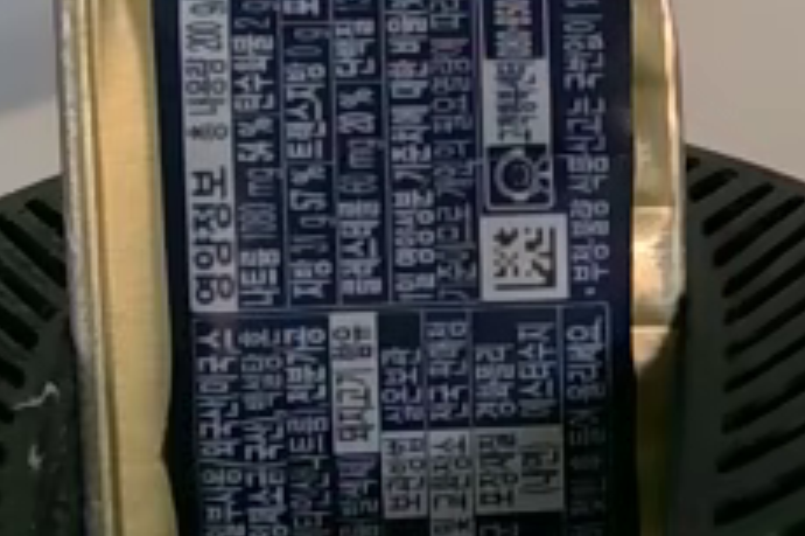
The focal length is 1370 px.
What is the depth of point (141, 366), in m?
0.10
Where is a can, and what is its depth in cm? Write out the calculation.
Position in the image: (372, 85)
Opposite edges: (83, 376), (671, 350)
Apparent span = √((671 − 83)² + (376 − 350)²) = 589 px
Actual span ≈ 4.4 cm
Distance = focal length × actual span ÷ apparent span = 1370 × 4.4 ÷ 589 = 10.2 cm
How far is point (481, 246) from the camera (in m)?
0.10
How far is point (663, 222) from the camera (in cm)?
10.4
